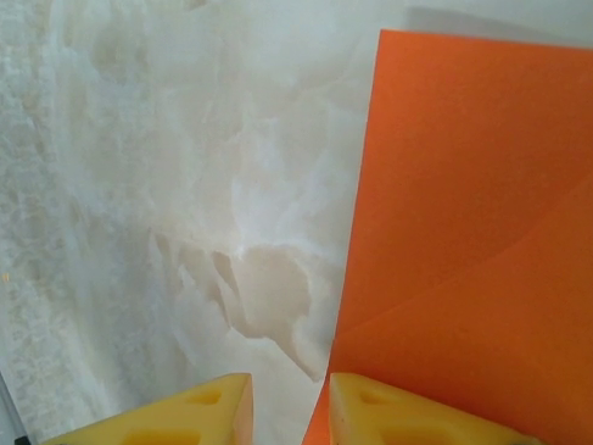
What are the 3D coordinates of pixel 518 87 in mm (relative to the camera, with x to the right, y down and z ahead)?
(29, -18, 62)

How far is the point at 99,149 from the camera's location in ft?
0.62

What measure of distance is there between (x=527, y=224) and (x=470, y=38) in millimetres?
27

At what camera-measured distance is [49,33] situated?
8.53 inches

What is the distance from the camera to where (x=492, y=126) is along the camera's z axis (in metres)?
0.07

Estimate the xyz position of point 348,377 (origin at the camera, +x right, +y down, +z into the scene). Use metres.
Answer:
(0.009, 0.028, 0.087)

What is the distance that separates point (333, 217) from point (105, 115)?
4.80 inches

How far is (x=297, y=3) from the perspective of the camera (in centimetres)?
9.3

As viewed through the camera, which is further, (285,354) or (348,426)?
(285,354)

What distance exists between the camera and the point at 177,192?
0.14 meters

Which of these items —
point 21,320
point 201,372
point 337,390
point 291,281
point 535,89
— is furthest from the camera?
point 21,320

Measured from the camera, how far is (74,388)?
0.899ft

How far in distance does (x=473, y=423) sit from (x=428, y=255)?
25 mm

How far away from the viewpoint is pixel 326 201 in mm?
96

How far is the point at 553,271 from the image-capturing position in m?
0.06

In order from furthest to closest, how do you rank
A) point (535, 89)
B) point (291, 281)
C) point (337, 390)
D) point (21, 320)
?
1. point (21, 320)
2. point (291, 281)
3. point (337, 390)
4. point (535, 89)

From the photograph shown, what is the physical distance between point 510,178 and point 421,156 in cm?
1.4

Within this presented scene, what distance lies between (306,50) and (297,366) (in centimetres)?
6.9

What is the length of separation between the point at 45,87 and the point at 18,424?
379 mm

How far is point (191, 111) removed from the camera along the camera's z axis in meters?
0.13

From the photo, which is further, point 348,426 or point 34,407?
point 34,407

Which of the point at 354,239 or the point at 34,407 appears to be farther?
the point at 34,407

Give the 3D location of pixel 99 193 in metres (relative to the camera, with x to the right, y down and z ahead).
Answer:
(-0.081, -0.012, 0.196)
